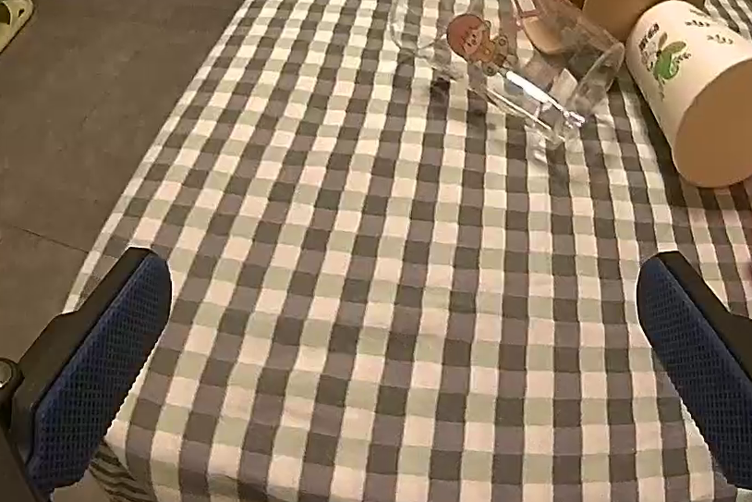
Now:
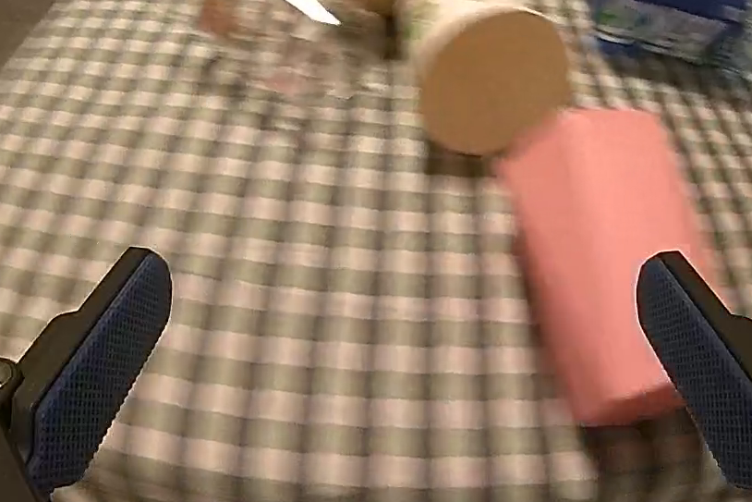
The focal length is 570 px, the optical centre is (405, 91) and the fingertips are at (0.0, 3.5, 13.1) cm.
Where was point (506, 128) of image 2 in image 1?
[746, 166]
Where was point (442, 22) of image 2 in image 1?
[696, 63]
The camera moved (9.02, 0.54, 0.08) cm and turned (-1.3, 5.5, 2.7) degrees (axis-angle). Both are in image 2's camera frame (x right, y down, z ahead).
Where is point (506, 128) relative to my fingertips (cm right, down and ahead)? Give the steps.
Match in image 1: (746, 166)
Lens distortion: too large to triangulate
Depth by eye ≈ 24.6 cm
Right of the camera = (x - centre x) * depth / focal length = (506 - 405) * 24.6 / 570 = 4.4 cm
Down from the camera = (y - centre y) * depth / focal length = (128 - 91) * 24.6 / 570 = 1.6 cm
From the fingertips = (right, down, depth) - fingertips = (4.4, 1.6, 24.6) - (0.0, 3.5, 13.1) = (4.4, -1.9, 11.5) cm
Would the fingertips close on that exact spot? no
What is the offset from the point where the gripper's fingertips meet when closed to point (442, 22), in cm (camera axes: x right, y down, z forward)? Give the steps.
Match in image 1: (696, 63)
Lens distortion: too large to triangulate
Depth by eye ≈ 22.6 cm
Right of the camera = (x - centre x) * depth / focal length = (442 - 405) * 22.6 / 570 = 1.5 cm
Down from the camera = (y - centre y) * depth / focal length = (22 - 91) * 22.6 / 570 = -2.7 cm
From the fingertips = (right, down, depth) - fingertips = (1.5, -2.7, 22.6) - (0.0, 3.5, 13.1) = (1.5, -6.2, 9.5) cm
Would the fingertips close on that exact spot? no
